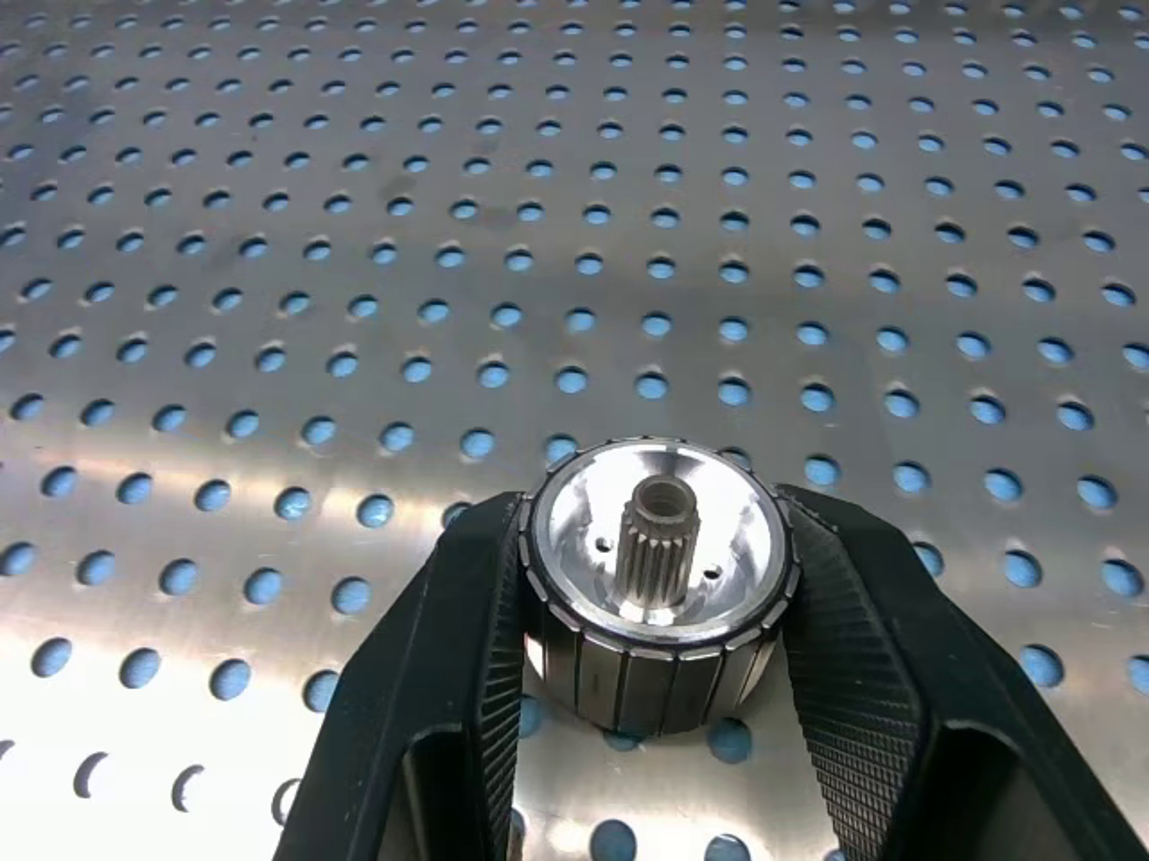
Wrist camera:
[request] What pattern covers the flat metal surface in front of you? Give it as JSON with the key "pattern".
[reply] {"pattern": "rows of round holes"}
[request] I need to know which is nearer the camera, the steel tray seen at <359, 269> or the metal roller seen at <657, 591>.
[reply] the metal roller
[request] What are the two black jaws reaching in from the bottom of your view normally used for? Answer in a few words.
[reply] gripping and holding objects
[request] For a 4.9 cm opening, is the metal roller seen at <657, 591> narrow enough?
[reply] yes
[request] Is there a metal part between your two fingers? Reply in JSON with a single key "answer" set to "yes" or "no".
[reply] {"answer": "yes"}
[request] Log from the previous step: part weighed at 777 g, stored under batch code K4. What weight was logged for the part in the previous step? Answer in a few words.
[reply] 777 g
